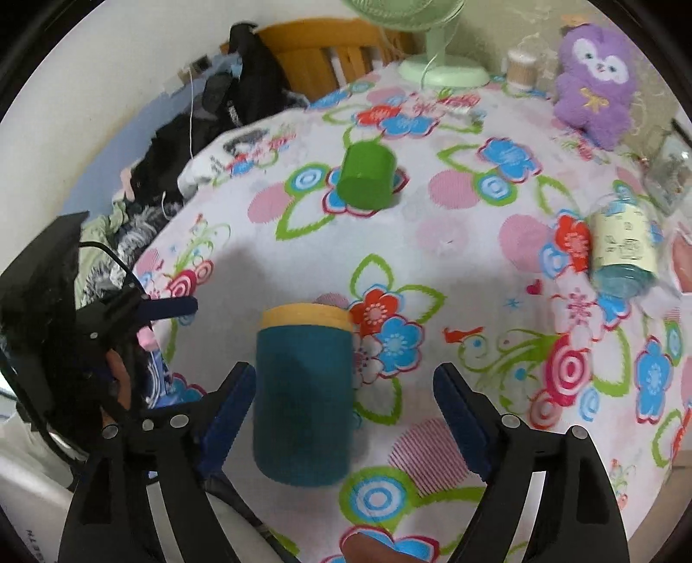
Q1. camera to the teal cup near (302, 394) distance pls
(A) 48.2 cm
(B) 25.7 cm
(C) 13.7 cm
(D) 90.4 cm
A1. C

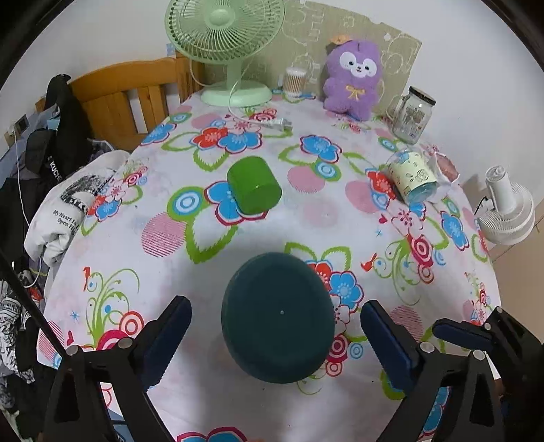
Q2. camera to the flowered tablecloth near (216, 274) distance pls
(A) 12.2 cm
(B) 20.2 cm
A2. B

